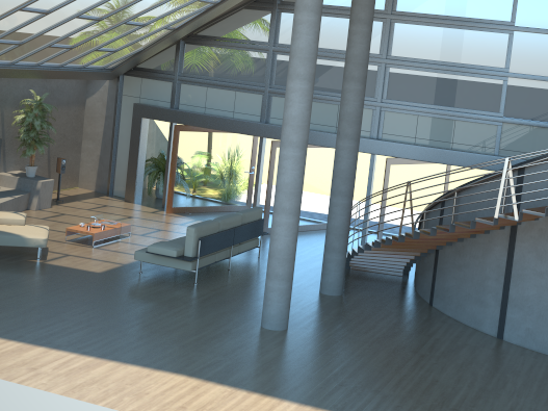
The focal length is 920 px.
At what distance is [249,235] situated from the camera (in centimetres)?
1658

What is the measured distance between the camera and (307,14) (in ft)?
40.0

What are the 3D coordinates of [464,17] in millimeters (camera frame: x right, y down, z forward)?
(3715, -3669, 17618)

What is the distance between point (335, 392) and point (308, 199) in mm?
9545

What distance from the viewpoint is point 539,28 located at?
1714 centimetres

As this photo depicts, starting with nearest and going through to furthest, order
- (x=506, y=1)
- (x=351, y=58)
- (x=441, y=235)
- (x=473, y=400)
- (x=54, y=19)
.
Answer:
(x=473, y=400) < (x=441, y=235) < (x=351, y=58) < (x=54, y=19) < (x=506, y=1)

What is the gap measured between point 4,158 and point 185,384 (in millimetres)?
11021

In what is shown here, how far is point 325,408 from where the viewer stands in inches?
406

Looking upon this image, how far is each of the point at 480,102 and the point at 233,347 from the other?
8.20 meters

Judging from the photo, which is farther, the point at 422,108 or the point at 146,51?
the point at 146,51

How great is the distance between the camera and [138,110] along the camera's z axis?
21.1m

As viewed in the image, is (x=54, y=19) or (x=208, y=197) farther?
(x=208, y=197)

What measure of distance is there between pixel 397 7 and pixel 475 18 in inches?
62.5

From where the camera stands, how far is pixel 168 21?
61.5 feet

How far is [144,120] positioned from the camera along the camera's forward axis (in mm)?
21144

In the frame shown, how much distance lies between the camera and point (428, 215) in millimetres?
15375

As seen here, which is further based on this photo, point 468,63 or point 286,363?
point 468,63

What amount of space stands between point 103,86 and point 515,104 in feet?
32.4

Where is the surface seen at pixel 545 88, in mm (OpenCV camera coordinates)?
(5210, -2225, 17316)

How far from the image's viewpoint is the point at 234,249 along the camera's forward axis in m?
16.3

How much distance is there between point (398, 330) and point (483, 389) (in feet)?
7.57

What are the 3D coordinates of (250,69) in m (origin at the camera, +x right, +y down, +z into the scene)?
(-0.51, -2.93, 19.73)

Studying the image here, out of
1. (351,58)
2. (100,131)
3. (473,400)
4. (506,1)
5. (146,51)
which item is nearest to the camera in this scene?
(473,400)
